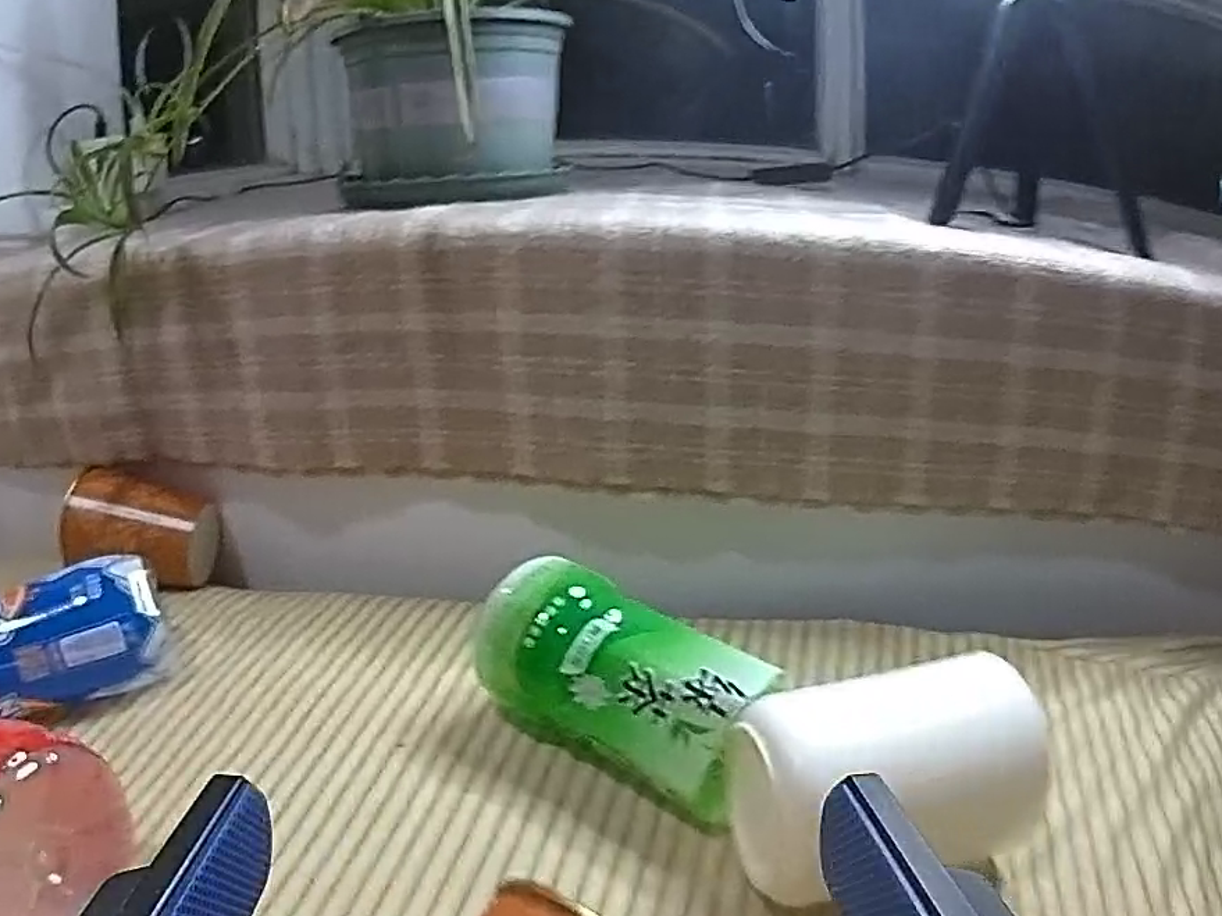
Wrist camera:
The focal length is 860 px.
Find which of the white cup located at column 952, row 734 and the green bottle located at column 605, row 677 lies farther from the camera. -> green bottle
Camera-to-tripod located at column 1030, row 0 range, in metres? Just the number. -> 0.331
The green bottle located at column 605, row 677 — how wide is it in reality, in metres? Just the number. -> 0.061
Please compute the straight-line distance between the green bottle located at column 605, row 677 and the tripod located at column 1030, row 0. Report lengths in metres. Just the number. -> 0.416
